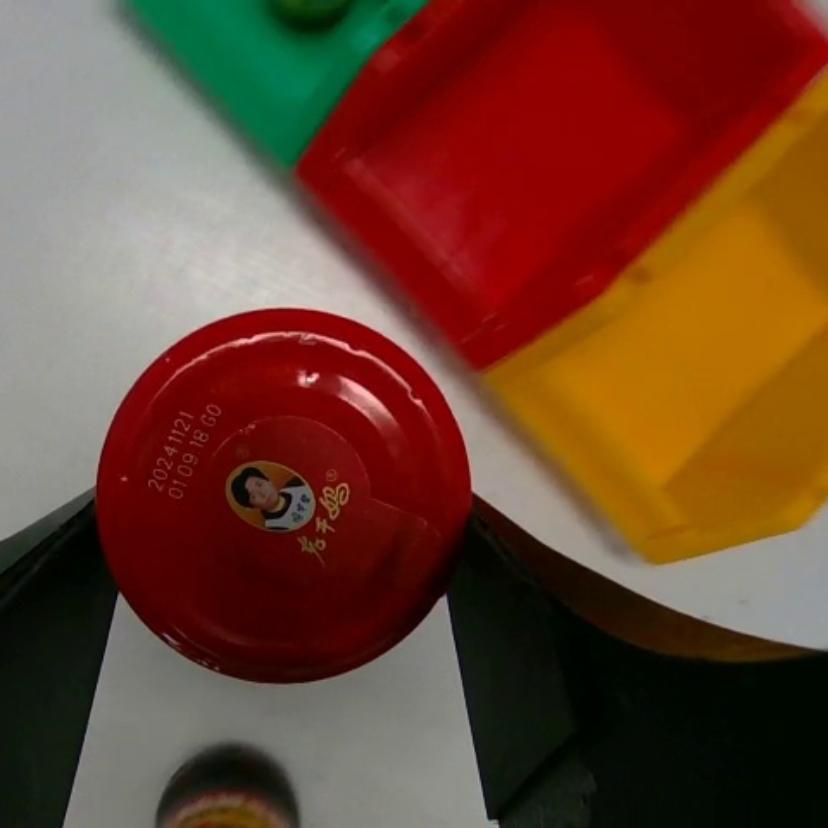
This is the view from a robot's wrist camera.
I'm about to grab the red-lidded jar seen at <285, 490>. How wide is it?
a: 111 mm
b: 37 mm
c: 64 mm
c: 64 mm
How far apart are the yellow bin seen at <699, 397> and the red-lidded jar seen at <285, 490> in real space, point to point?
a: 633 mm
b: 292 mm
b: 292 mm
Need depth of the yellow bin from the camera.
a: 196 mm
b: 563 mm
c: 332 mm
c: 332 mm
